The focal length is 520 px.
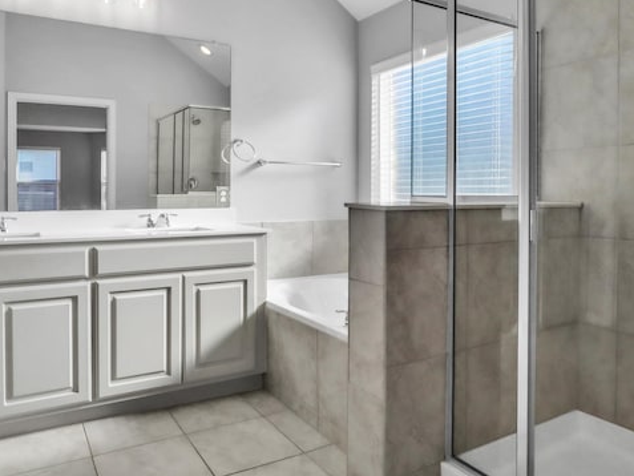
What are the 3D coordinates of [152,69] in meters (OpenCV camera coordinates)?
(-0.96, -0.97, 2.94)

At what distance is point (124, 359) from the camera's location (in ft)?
7.87

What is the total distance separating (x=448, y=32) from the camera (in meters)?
1.81

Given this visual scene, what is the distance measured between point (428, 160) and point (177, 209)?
167cm

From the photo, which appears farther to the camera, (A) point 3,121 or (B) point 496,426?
(A) point 3,121

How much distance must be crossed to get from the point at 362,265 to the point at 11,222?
187cm

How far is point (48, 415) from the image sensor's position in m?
2.32

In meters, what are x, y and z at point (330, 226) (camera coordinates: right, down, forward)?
(0.09, -0.08, 3.70)

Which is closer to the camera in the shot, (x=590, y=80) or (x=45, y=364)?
(x=590, y=80)

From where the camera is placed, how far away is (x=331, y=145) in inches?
146

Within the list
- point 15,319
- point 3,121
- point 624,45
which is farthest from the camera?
point 3,121

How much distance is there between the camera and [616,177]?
149cm

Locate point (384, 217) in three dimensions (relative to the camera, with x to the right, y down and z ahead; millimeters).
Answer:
(216, -68, 1691)

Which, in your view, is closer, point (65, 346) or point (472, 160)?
point (472, 160)

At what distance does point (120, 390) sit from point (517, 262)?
181 cm

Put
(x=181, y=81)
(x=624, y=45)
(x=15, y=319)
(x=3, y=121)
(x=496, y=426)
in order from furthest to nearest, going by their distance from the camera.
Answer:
(x=181, y=81) > (x=3, y=121) > (x=15, y=319) > (x=496, y=426) > (x=624, y=45)

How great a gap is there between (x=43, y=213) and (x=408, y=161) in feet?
7.25

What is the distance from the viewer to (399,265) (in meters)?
1.74

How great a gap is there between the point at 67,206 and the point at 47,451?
1216 mm

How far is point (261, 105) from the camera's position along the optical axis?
336 centimetres

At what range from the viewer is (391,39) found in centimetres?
350

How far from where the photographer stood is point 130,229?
2.89 m

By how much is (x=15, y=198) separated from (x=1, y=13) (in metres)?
0.95
